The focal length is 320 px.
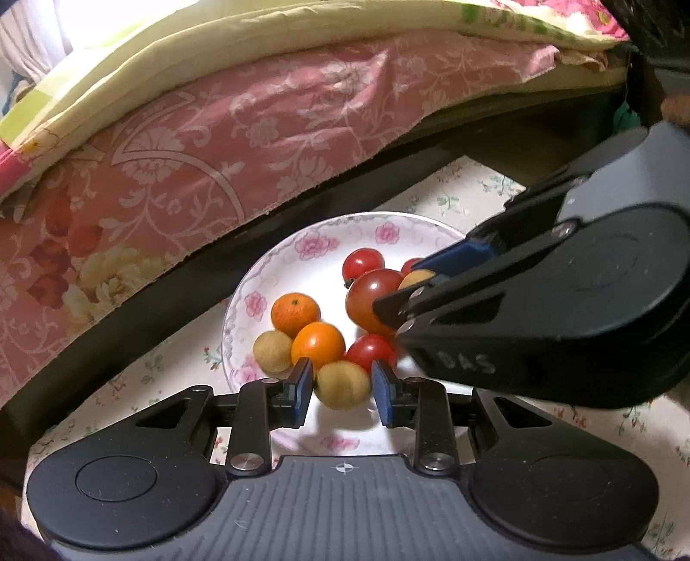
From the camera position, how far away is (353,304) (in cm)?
18.0

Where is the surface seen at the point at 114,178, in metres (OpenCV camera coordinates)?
(-0.148, -0.072, 0.160)

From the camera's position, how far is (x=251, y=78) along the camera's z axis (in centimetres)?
18.7

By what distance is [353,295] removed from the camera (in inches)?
7.11

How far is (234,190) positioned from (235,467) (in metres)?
0.187

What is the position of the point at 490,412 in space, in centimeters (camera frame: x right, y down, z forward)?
(4.0, 3.3, 7.7)

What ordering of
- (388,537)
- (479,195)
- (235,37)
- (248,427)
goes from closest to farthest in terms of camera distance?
(388,537)
(248,427)
(235,37)
(479,195)

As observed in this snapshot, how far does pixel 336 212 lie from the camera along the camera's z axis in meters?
0.259

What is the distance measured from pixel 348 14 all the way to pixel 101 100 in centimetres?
19.4

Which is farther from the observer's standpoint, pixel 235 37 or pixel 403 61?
pixel 403 61

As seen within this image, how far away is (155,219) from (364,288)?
14.3 centimetres

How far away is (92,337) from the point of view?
18.6cm

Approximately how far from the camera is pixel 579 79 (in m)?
0.383

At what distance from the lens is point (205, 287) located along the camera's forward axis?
22.7 cm

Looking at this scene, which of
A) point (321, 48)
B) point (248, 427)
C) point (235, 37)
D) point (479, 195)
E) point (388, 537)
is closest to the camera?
point (388, 537)

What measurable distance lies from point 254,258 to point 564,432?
22.2 cm

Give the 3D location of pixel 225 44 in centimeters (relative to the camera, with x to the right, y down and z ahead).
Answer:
(-8.3, -17.1, 16.4)

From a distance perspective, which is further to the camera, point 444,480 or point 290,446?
point 290,446

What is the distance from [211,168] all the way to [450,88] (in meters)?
0.233

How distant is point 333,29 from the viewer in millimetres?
195

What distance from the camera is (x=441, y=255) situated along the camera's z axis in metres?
0.150

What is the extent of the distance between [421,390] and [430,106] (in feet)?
0.857
